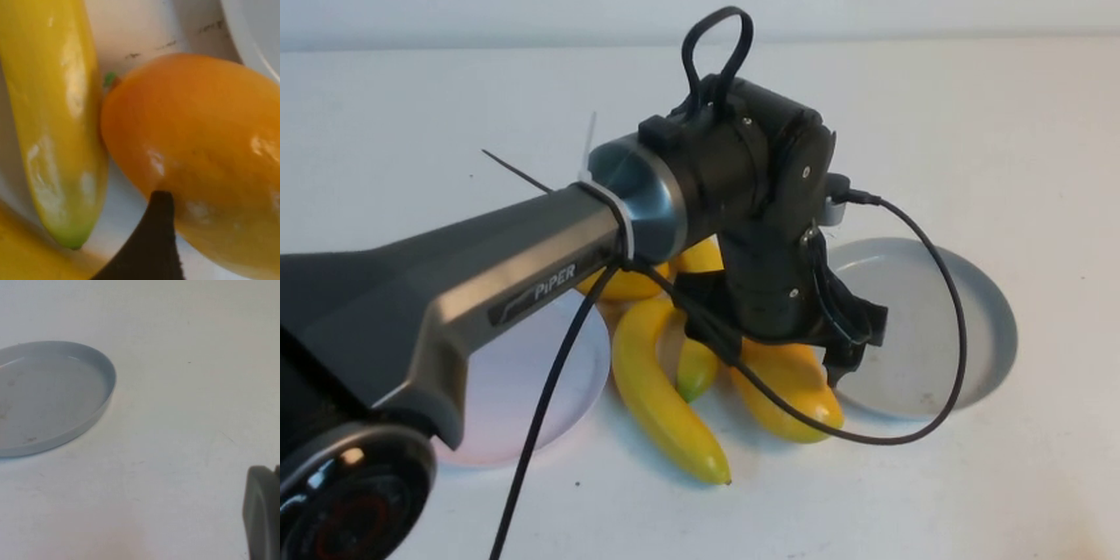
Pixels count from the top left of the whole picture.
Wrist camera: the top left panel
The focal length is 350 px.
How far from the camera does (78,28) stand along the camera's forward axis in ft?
0.406

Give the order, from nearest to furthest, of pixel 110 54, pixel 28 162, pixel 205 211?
1. pixel 205 211
2. pixel 28 162
3. pixel 110 54

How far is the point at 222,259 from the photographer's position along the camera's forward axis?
0.388ft

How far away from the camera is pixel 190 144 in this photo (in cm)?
10.9

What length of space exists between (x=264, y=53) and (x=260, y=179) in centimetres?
8.6

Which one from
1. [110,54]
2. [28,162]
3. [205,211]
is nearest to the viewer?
[205,211]

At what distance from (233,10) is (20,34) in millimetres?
96

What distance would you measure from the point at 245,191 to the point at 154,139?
3.2cm

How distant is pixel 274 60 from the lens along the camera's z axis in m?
0.169

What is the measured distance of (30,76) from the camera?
0.399 ft

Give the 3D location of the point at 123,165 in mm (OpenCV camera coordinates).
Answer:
(-6, 9, 127)

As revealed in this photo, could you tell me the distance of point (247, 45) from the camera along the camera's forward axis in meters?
0.166

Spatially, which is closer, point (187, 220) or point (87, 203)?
point (187, 220)

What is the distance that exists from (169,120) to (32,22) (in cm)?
5.4

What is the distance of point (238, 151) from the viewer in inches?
4.11

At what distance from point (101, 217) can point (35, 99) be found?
0.260 feet

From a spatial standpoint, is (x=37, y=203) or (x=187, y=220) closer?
(x=187, y=220)

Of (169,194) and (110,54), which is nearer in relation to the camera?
(169,194)

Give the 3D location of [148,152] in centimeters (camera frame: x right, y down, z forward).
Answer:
(0.3, 0.4, 11.5)

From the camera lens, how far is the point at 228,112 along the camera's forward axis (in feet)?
0.352

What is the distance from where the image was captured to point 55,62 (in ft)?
0.397

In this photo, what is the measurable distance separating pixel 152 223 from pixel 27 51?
0.234ft

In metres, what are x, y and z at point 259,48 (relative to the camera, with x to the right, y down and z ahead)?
(0.056, -0.043, 0.167)
